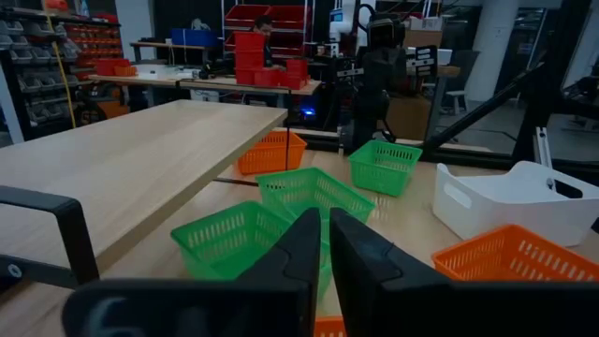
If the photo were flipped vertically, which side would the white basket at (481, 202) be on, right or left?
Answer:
right
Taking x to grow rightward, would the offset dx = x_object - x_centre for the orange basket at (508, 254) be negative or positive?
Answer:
positive
